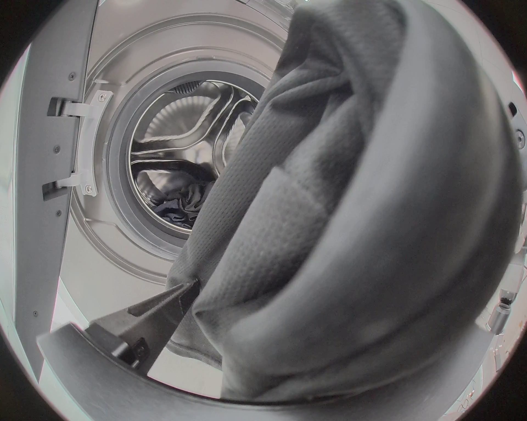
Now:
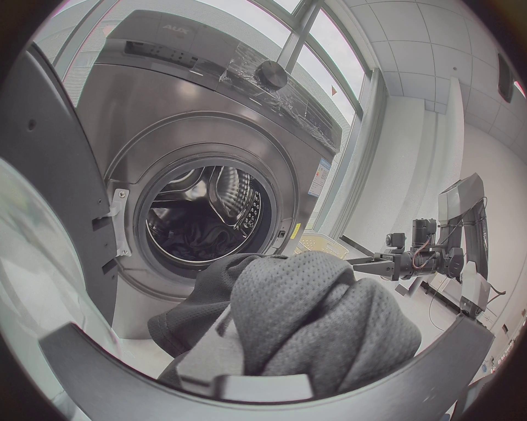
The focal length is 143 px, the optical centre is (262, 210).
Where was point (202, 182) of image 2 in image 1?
[207, 145]
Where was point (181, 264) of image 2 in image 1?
[169, 228]
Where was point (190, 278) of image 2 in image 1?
[179, 247]
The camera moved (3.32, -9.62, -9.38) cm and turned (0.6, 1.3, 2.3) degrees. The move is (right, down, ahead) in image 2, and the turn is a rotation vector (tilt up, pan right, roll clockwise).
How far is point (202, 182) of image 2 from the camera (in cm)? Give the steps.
Same point in image 1: (207, 145)
Lens distortion: too large to triangulate
Depth ≈ 48.9 cm
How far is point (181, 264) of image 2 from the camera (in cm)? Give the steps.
Same point in image 1: (169, 228)
Lens distortion: too large to triangulate
Depth ≈ 32.2 cm
